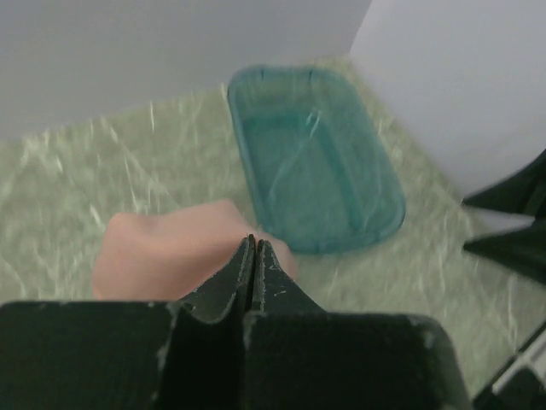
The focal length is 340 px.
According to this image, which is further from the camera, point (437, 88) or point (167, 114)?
point (437, 88)

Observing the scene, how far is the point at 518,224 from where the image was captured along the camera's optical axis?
631 millimetres

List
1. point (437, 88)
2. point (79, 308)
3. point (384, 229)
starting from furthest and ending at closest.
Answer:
1. point (437, 88)
2. point (384, 229)
3. point (79, 308)

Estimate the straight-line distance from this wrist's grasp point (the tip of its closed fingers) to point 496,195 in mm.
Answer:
369

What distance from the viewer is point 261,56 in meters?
0.691

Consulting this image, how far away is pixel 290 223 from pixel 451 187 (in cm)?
37.6

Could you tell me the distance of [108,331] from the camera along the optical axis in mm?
32

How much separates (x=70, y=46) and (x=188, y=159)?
0.235m

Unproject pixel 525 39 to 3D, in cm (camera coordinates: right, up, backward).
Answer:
(40.4, 26.7, -52.7)

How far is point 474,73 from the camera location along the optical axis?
0.606m

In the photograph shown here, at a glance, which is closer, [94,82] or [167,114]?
[94,82]

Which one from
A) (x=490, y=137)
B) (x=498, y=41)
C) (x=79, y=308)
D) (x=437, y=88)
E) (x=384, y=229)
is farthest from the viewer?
(x=437, y=88)

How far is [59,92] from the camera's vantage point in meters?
0.520

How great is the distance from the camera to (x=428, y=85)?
0.689 meters

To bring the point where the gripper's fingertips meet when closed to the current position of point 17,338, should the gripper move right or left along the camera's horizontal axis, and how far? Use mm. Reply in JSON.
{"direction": "left", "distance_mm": 18}

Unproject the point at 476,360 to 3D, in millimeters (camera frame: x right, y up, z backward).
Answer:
(328, -245, -529)

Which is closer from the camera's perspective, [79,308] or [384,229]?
[79,308]

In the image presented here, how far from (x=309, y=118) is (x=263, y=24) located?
19.9 cm

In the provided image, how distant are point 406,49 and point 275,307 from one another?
2.536ft

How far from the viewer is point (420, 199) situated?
663 millimetres

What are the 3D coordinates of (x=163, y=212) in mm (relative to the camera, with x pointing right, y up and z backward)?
(-173, -8, -533)

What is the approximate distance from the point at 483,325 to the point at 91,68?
30.18 inches

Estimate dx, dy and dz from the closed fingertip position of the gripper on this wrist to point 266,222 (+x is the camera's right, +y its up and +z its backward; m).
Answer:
(-0.003, -0.007, -0.396)

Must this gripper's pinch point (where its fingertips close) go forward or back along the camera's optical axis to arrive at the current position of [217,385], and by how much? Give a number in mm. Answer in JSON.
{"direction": "back", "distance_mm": 90}

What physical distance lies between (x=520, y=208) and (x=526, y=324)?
1.047ft

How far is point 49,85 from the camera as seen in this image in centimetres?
50.4

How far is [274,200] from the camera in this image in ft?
1.925
